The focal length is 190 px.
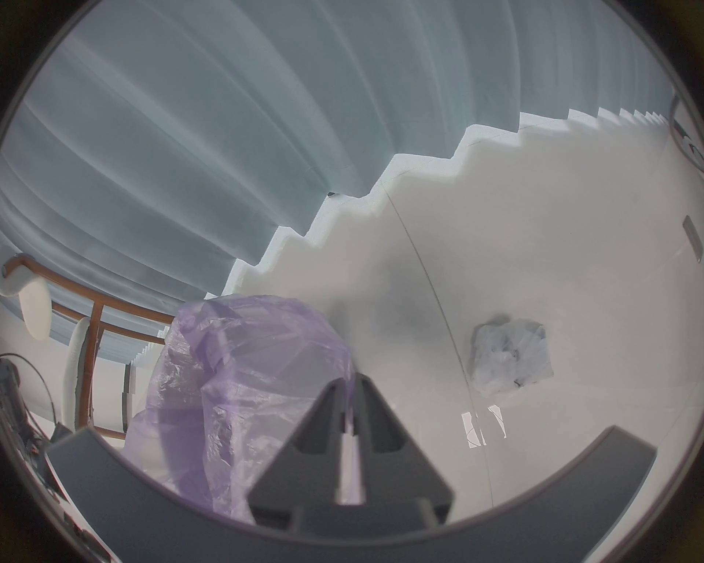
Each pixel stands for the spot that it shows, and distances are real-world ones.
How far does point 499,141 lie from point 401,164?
26.5 centimetres

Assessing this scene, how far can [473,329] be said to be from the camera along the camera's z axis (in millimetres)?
244

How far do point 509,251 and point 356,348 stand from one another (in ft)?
1.014

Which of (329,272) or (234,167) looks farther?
(329,272)

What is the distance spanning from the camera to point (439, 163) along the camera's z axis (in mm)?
393

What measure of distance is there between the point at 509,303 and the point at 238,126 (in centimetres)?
52.6

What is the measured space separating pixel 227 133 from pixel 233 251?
1.015ft

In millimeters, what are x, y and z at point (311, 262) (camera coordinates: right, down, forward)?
(-93, -43, 443)

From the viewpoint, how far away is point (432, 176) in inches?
15.24

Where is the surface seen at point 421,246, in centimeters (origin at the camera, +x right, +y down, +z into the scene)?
(13.1, -6.3, 33.6)

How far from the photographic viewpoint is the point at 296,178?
1.223 ft

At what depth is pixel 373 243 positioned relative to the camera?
1.280 ft

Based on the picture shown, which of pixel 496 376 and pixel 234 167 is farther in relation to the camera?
pixel 234 167

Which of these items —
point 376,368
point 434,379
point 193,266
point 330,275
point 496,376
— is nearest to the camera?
point 496,376

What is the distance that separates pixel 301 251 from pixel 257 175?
211mm

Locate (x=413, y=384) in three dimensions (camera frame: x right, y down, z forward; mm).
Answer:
(93, 154, 253)

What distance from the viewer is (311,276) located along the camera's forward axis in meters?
0.427

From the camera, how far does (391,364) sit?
28.1cm

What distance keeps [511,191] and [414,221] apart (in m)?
0.211

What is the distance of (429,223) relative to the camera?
13.66 inches

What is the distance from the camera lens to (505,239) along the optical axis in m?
0.263

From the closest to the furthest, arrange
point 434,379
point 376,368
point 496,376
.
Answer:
point 496,376 < point 434,379 < point 376,368

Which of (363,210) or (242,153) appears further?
(363,210)
